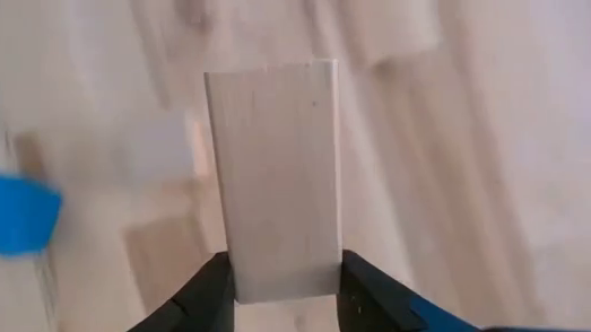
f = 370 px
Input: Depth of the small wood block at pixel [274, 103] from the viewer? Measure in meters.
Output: 0.084 meters
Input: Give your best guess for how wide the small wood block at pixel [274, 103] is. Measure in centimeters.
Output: 2.9 centimeters
